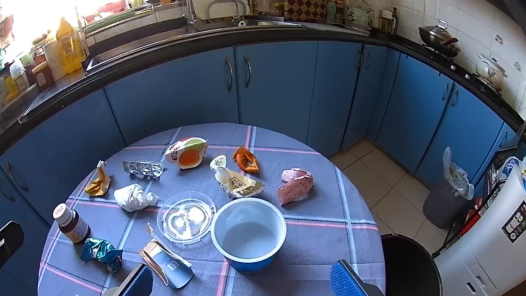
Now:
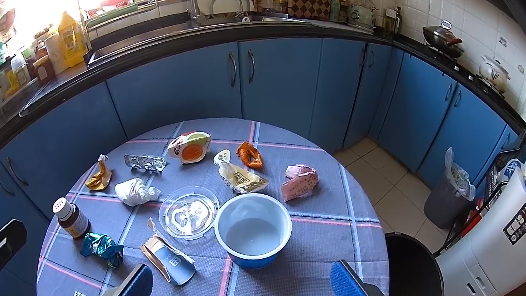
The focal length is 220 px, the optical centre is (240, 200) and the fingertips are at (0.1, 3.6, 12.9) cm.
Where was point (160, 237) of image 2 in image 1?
[158, 242]
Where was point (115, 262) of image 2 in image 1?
[115, 266]
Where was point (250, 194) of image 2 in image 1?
[245, 198]
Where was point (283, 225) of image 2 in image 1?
[278, 229]
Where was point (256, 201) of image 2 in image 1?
[251, 205]
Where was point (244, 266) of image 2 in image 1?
[241, 269]
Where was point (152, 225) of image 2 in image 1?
[151, 230]
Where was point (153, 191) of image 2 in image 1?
[151, 196]
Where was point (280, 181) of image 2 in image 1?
[276, 185]
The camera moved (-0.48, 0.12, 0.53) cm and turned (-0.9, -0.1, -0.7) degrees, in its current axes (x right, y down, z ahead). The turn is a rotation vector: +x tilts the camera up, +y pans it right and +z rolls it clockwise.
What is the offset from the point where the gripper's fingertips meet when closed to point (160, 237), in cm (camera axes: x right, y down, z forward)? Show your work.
Match in image 1: (158, 242)
Lens distortion: small
With the camera's turn undone = (158, 242) rotated by (0.9, 0.1, 0.7) degrees = (158, 237)
Parallax in x = 158 − 160 = -2 px, too small to triangulate
Estimated depth ≈ 26.9 cm
Right of the camera ≈ -10.5 cm
Down from the camera ≈ 4.8 cm
From the fingertips = (right, down, depth) − fingertips = (-10.5, 4.8, 26.9) − (0.1, 3.6, 12.9) = (-10.6, 1.2, 14.0) cm
Would closing now pinch that exact spot? no
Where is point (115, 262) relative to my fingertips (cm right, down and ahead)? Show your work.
Match in image 1: (115, 266)
Lens distortion: too large to triangulate
Estimated depth ≈ 25.4 cm
Right of the camera ≈ -16.9 cm
Down from the camera ≈ 8.3 cm
From the fingertips = (right, down, depth) − fingertips = (-16.9, 8.3, 25.4) − (0.1, 3.6, 12.9) = (-17.0, 4.7, 12.5) cm
Would closing now pinch that exact spot? no
